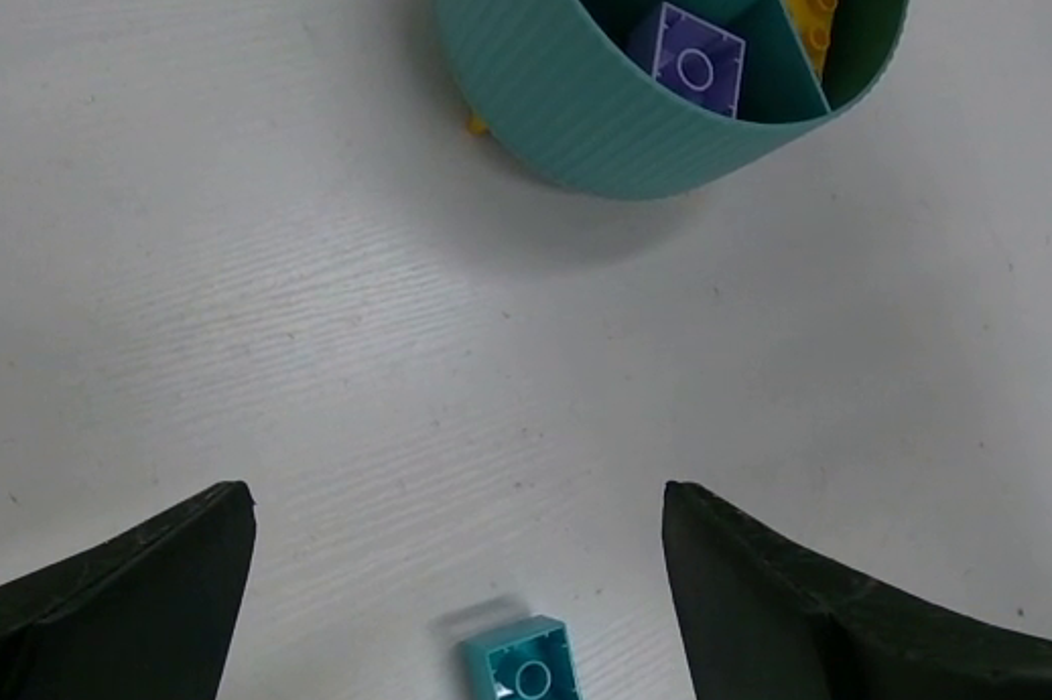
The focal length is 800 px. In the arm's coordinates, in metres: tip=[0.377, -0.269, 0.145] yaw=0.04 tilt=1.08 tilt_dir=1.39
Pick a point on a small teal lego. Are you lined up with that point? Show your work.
Small teal lego: at (520, 664)
Where the gripper would land if lowered vertically: (323, 513)
Gap right in the image ≈ 0.066 m
Gap up in the image ≈ -0.052 m
Image right, in the arm's axes = (cos(yaw), sin(yaw)) = (cos(0.04), sin(0.04)) = (0.999, 0.040)
Image up, in the arm's axes = (-sin(yaw), cos(yaw)) = (-0.040, 0.999)
Move = gap right * image right + gap up * image up = 0.066 * (0.999, 0.040) + (-0.052) * (-0.040, 0.999) = (0.068, -0.049) m
Goal = tip + move = (0.377, -0.269) + (0.068, -0.049) = (0.445, -0.318) m
Distance to move = sqrt(0.068^2 + (-0.049)^2) = 0.084 m
Lined up (within 0.02 m)? 0.084 >= 0.02, so no
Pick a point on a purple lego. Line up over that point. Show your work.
Purple lego: at (683, 51)
Where the gripper would land if lowered vertically: (323, 513)
Gap right in the image ≈ 0.089 m
Gap up in the image ≈ 0.137 m
Image right, in the arm's axes = (cos(yaw), sin(yaw)) = (cos(0.04), sin(0.04)) = (0.999, 0.040)
Image up, in the arm's axes = (-sin(yaw), cos(yaw)) = (-0.040, 0.999)
Move = gap right * image right + gap up * image up = 0.089 * (0.999, 0.040) + 0.137 * (-0.040, 0.999) = (0.083, 0.140) m
Goal = tip + move = (0.377, -0.269) + (0.083, 0.140) = (0.460, -0.129) m
Distance to move = sqrt(0.083^2 + 0.140^2) = 0.163 m
Lined up before the move (within 0.02 m)? 0.163 >= 0.02, so no
